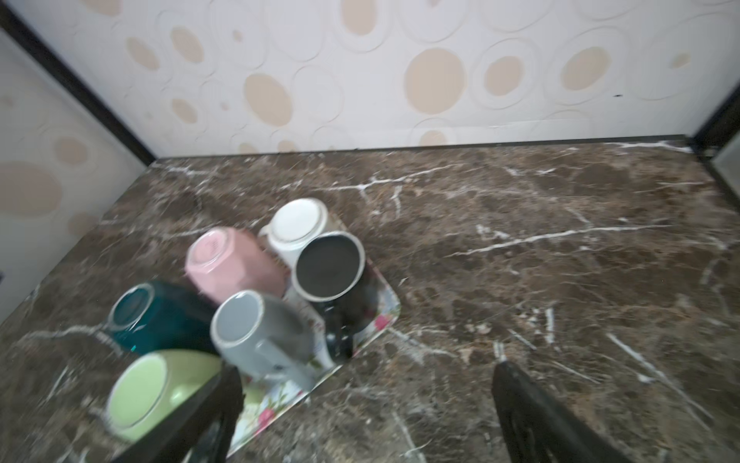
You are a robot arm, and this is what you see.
Which direction in the camera image, right or left, would you advise sending the gripper so it ends up nearer the green mug at [165, 375]?
Left
Would you need to subtract from the green mug at [165, 375]'s x-coordinate to reach the centre's x?
No
Scanning the camera image from right to left, does the grey mug at [260, 336] show up later than the gripper?
Yes
